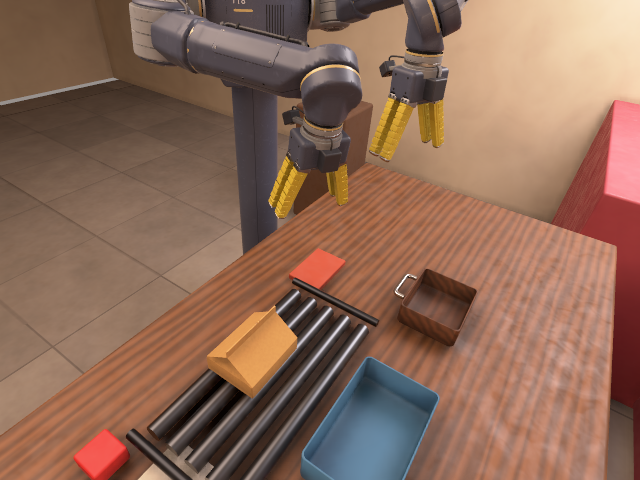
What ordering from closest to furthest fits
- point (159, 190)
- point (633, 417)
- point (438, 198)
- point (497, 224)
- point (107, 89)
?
point (497, 224) → point (438, 198) → point (633, 417) → point (159, 190) → point (107, 89)

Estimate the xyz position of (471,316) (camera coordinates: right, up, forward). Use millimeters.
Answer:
(320, -162, 826)

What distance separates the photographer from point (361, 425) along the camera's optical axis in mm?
620

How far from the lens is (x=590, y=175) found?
69.61 inches

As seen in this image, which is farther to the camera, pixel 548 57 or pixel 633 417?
pixel 548 57

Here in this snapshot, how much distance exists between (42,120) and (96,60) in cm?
128.4

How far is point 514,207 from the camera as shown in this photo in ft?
9.05

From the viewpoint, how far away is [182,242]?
225.3 centimetres

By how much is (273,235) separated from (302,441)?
20.72 inches

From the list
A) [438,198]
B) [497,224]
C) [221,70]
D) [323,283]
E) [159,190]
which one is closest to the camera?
[221,70]

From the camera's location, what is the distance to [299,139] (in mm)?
612

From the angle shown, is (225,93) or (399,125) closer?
(399,125)

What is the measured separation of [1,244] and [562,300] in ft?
8.56

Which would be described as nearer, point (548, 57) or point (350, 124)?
point (350, 124)

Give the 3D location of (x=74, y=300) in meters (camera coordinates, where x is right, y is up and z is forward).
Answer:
(-1.164, -0.287, 1.855)

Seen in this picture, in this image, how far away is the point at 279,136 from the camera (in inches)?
139.70

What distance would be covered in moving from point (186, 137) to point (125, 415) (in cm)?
314.1

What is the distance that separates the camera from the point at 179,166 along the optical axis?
117.09 inches

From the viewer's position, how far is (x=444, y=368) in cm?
71.8

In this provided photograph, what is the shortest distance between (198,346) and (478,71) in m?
2.48

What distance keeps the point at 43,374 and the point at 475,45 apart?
2818 millimetres

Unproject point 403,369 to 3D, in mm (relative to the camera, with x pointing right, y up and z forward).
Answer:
(152, -235, 711)

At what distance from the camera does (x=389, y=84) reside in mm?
2825
